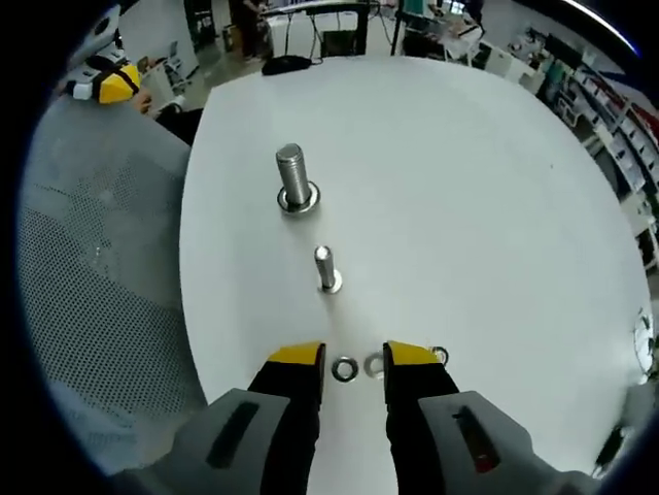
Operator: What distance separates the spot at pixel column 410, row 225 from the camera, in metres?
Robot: 0.192 m
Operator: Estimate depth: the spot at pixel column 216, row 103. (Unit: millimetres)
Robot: 307 mm
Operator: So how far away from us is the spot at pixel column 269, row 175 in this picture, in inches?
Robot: 8.5 in
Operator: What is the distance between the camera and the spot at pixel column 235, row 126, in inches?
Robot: 10.3 in
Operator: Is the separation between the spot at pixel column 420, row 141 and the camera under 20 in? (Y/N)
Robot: Y
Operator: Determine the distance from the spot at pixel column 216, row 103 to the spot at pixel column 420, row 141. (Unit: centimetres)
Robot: 38.7 cm
